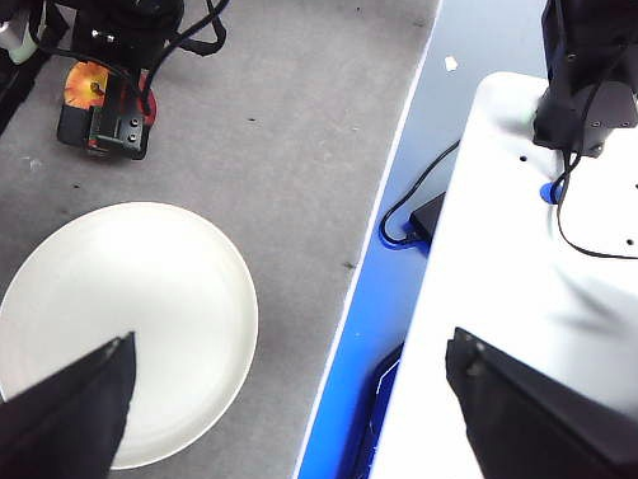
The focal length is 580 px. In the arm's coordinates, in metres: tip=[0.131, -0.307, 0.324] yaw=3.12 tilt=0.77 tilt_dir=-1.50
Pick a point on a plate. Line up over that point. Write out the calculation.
Plate: pixel (144, 268)
Going straight down, the gripper lands at: (333, 441)
Offset right in the image: about -0.149 m
Offset up in the image: about 0.132 m
Image right, in the arm's axes = (cos(yaw), sin(yaw)) = (cos(3.12), sin(3.12)) = (-1.000, 0.022)
Image up, in the arm's axes = (-sin(yaw), cos(yaw)) = (-0.022, -1.000)
Move = offset right * image right + offset up * image up = -0.149 * (-1.000, 0.022) + 0.132 * (-0.022, -1.000) = (0.146, -0.135) m
New position = tip + move = (0.131, -0.307) + (0.146, -0.135) = (0.277, -0.442) m
Length of the move = sqrt(0.146^2 + (-0.135)^2) = 0.199 m
Lined up to begin with (within 0.02 m)? 0.199 >= 0.02, so no
